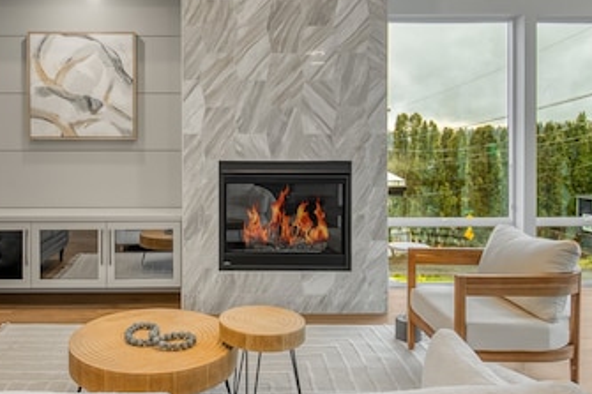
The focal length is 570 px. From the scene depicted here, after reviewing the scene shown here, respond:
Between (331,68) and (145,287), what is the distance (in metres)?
2.13

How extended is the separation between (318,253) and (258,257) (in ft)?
1.45

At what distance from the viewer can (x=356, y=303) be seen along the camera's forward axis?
14.3 feet

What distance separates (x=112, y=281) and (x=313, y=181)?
1676 millimetres

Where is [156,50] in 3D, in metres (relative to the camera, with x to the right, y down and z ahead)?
(-1.15, -1.21, 4.55)

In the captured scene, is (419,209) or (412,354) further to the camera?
(419,209)

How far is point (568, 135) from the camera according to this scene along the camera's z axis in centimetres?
532

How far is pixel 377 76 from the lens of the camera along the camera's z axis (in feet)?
13.9

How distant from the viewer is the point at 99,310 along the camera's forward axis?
4135 mm

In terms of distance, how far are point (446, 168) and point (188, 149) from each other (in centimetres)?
230

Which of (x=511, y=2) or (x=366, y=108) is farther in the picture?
(x=511, y=2)

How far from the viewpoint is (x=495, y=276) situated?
2.89m

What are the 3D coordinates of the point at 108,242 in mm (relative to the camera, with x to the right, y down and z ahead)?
(-1401, 346, 4154)

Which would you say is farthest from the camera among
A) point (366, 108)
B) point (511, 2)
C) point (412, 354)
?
point (511, 2)

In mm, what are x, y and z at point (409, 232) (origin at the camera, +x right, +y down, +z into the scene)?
(927, 287, 5163)

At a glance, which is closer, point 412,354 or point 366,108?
point 412,354

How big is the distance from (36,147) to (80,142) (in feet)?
1.21

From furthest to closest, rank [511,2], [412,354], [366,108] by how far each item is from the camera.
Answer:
[511,2] > [366,108] > [412,354]

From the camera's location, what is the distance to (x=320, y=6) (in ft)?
13.6

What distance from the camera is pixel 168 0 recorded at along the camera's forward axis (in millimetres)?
4544

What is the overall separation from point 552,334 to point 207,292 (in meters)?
2.17

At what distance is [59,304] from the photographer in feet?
13.8

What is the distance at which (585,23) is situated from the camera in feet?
17.5
